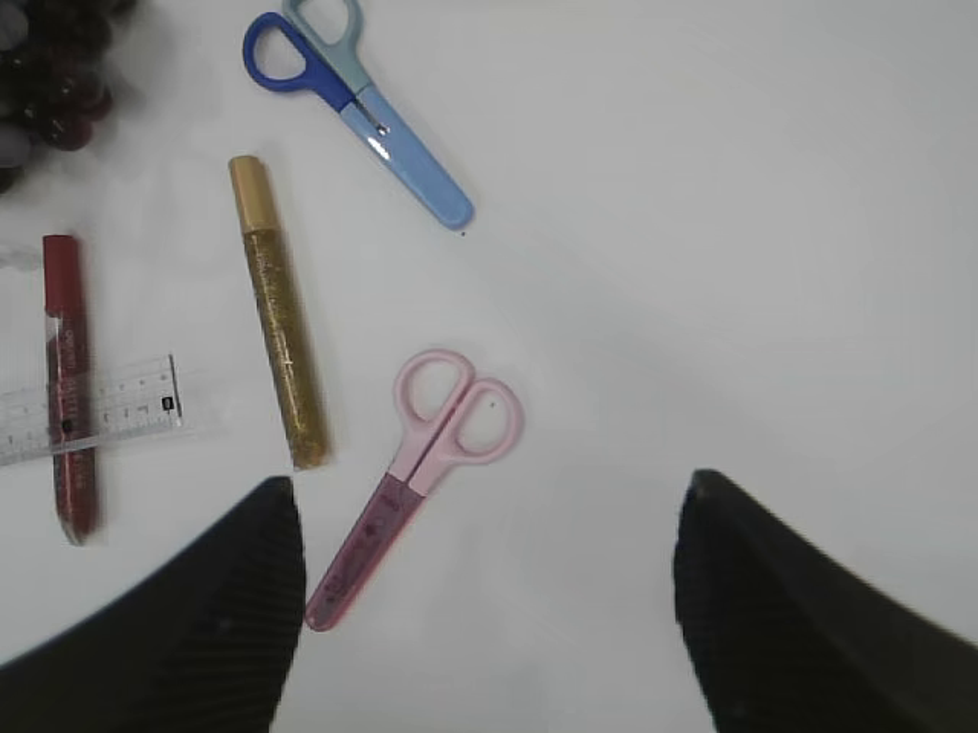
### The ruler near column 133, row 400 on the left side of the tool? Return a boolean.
True

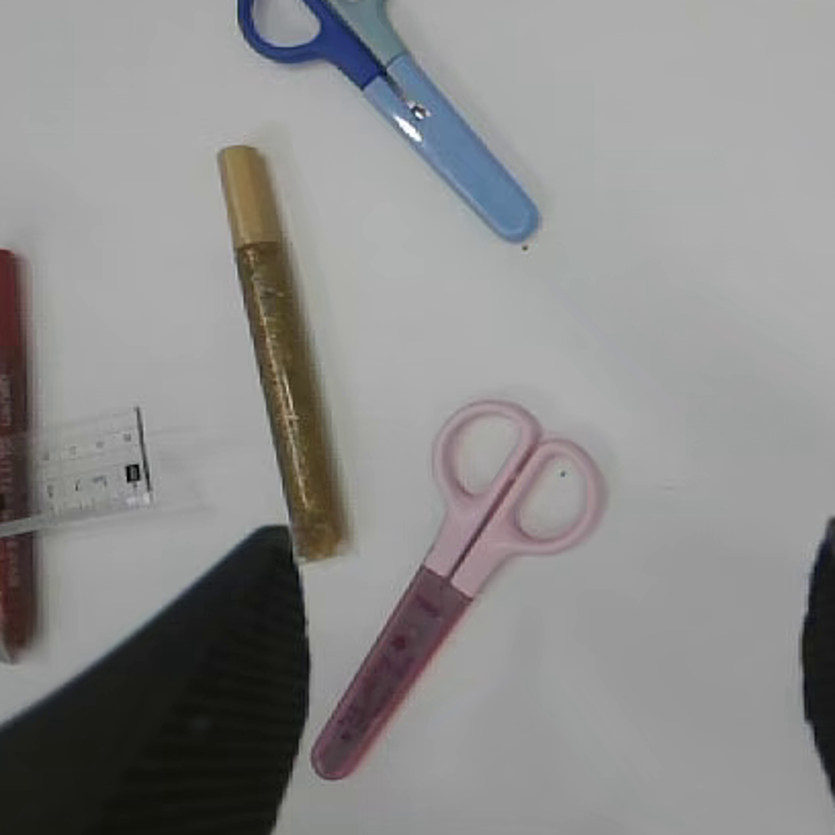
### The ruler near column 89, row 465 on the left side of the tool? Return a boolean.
True

